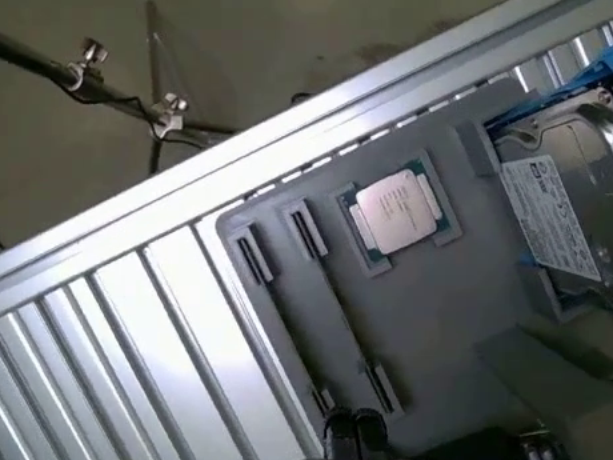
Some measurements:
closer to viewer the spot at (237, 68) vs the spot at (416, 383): The spot at (416, 383).
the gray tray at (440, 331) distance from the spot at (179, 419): 185 mm.
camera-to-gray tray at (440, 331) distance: 328 mm.
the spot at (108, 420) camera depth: 351 mm.
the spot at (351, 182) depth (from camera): 318 mm.
